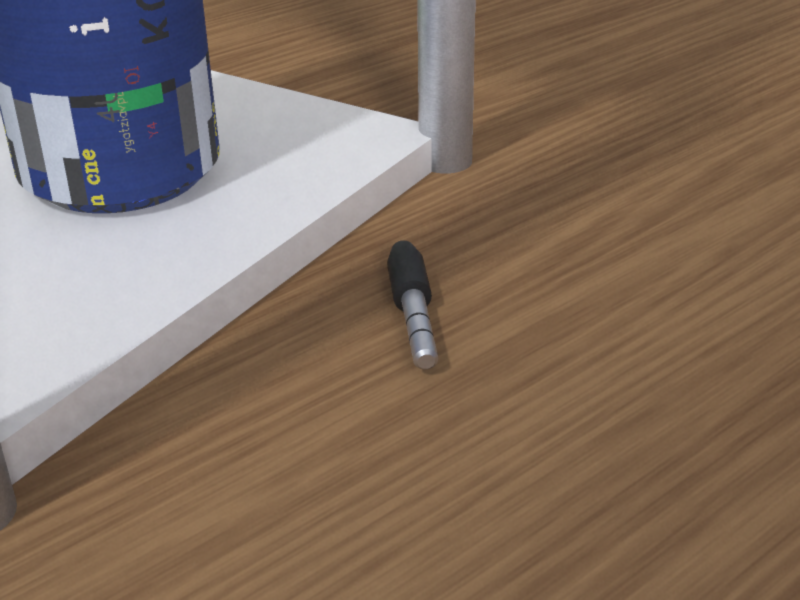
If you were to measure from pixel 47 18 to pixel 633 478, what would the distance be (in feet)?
0.623

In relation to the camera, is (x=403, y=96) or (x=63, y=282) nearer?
(x=63, y=282)

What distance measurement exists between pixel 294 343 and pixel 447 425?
5.3 centimetres

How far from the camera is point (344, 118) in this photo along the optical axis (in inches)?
15.36

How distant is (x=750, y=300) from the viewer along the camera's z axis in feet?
1.026

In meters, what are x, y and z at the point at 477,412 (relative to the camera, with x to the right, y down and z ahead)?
(0.019, 0.027, 0.273)

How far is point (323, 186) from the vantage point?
0.348 m

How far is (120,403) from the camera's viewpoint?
0.913 ft

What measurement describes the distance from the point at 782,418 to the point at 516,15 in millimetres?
293

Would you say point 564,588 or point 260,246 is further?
point 260,246

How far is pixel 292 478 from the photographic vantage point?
0.255 m

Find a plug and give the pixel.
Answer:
[413, 300]

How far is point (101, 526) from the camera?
24.3 centimetres

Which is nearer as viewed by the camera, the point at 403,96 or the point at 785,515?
the point at 785,515

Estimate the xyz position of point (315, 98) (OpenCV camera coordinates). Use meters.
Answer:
(-0.030, -0.073, 0.405)

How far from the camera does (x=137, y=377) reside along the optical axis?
28.1 centimetres

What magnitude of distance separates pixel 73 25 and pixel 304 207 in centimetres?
8.3

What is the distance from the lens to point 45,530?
0.242m
